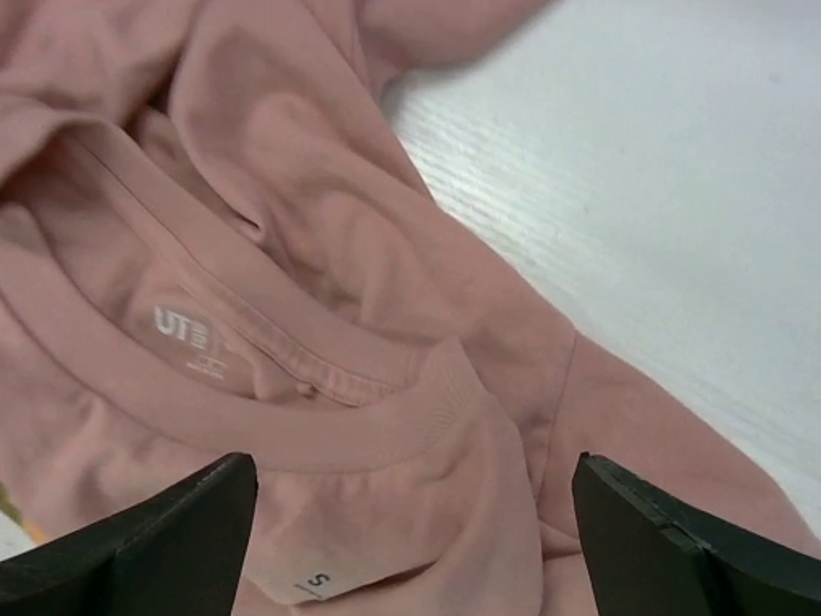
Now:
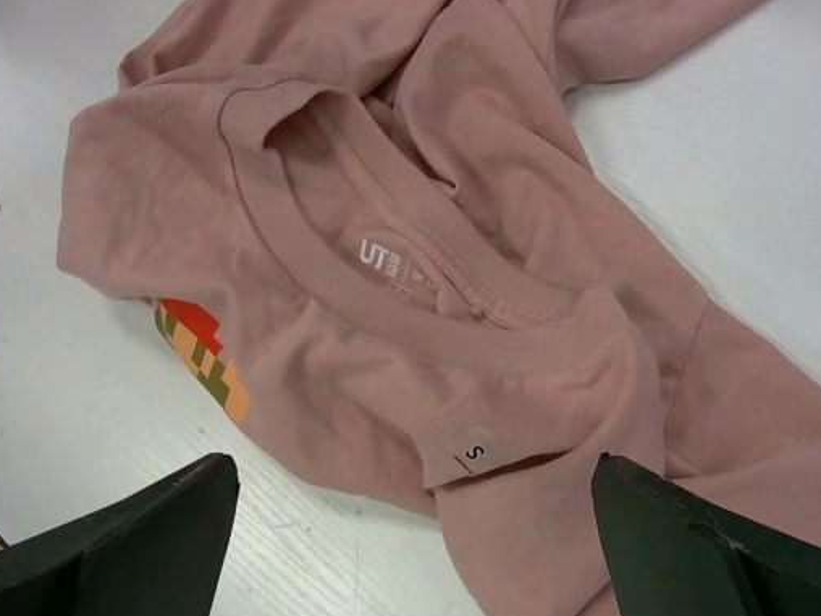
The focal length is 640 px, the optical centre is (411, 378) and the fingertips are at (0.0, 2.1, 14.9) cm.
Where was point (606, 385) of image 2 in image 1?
[466, 473]
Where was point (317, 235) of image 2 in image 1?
[95, 309]
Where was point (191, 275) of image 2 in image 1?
out of view
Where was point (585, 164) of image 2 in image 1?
[416, 182]
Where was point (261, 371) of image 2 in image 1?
[46, 500]
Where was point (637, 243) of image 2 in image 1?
[487, 275]
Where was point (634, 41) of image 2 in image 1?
[457, 17]
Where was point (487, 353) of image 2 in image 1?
[321, 448]
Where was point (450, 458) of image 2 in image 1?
[291, 587]
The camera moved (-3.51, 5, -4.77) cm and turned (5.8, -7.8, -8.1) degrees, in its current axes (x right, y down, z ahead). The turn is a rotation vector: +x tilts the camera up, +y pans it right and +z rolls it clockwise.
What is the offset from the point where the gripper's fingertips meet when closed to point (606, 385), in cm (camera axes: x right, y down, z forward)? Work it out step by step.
Same point in image 1: (466, 473)
Lens distortion: small
Corrected for the turn = (466, 473) rotated by (-5.8, 7.8, 8.1) degrees = (538, 556)
Disparity in y = 556 - 385 = 171 px
Pixels from centre = 556 - 378 = 178 px
Depth = (focal length * move down - pixels from centre * move ahead) / disparity = (640 * 5 - 178 * (-4.77)) / 171 = (3200 - (-849.06)) / 171 = 4049.06 / 171 = 23.7 cm
Right of the camera = (x - centre x) * depth / focal length = (606 - 411) * 23.7 / 640 = 7.2 cm
Down from the camera = (y - centre y) * depth / focal length = (385 - 378) * 23.7 / 640 = 0.3 cm
Offset = (right, down, depth) - fingertips = (7.2, 0.3, 23.7) - (0.0, 2.1, 14.9) = (7.2, -1.8, 8.8) cm
Between the fingers? no
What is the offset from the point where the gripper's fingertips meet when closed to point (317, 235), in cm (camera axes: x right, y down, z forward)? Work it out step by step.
Same point in image 1: (95, 309)
Lens distortion: small
Corrected for the turn = (95, 309) rotated by (-5.8, 7.8, 8.1) degrees = (206, 341)
Disparity in x = 206 - 317 = -111 px
Pixels from centre = 206 - 411 = -205 px
Depth = (focal length * move right - pixels from centre * move ahead) / disparity = (640 * (-3.51) - (-205) * (-4.77)) / (-111) = (-2246.4 - 977.85) / (-111) = -3224.25 / (-111) = 29.0 cm
Right of the camera = (x - centre x) * depth / focal length = (317 - 411) * 29.0 / 640 = -4.3 cm
Down from the camera = (y - centre y) * depth / focal length = (235 - 378) * 29.0 / 640 = -6.5 cm
Offset = (right, down, depth) - fingertips = (-4.3, -6.5, 29.0) - (0.0, 2.1, 14.9) = (-4.3, -8.6, 14.1) cm
Between the fingers? no
